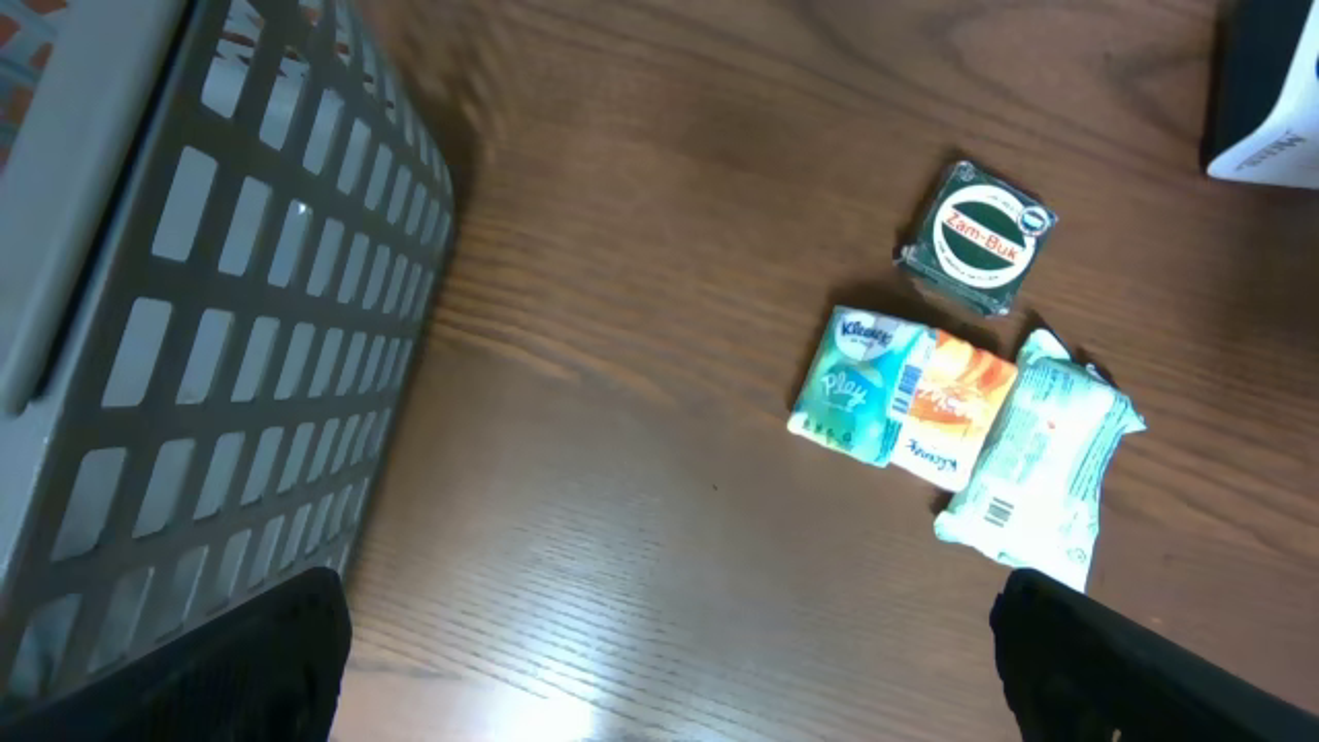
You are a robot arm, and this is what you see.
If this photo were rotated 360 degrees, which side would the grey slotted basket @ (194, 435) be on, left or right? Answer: Left.
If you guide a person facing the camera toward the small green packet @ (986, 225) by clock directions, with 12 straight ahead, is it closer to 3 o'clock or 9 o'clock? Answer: 9 o'clock.
